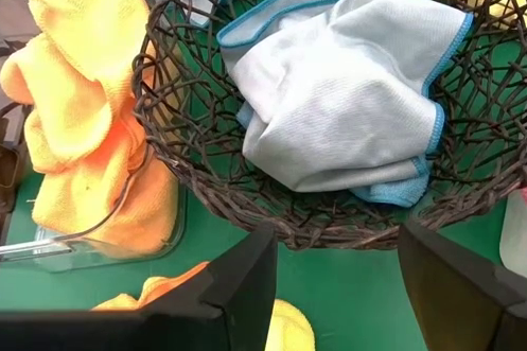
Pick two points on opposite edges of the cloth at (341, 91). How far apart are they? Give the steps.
Real span ≈ 17.5 cm
Endpoints: (231, 76), (438, 105)
Apparent span = √((438 − 231)² + (105 − 76)²) = 209 px
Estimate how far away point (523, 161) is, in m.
0.189
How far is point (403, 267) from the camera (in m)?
0.100
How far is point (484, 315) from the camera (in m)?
0.064
